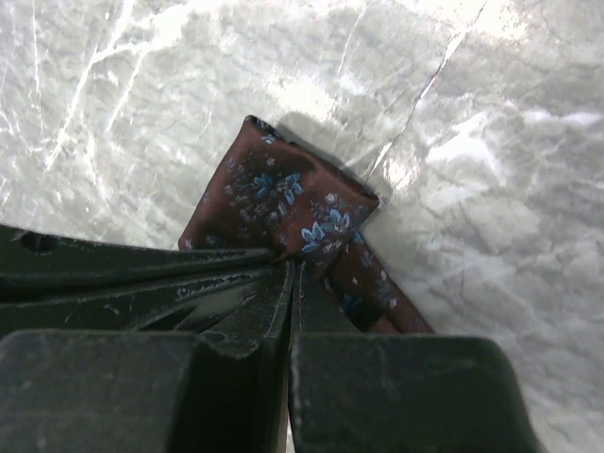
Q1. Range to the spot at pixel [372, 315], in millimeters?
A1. About 144 millimeters from the camera.

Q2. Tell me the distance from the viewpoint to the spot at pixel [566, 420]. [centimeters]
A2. Roughly 12.9 centimeters from the viewpoint.

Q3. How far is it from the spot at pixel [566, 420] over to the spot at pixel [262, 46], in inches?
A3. The distance is about 7.0 inches.

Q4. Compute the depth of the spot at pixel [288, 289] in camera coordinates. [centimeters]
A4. The spot at pixel [288, 289] sits about 11.2 centimeters away.

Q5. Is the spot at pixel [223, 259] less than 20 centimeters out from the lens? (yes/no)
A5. yes

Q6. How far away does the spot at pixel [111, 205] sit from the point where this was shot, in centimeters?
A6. That's 23.4 centimeters.

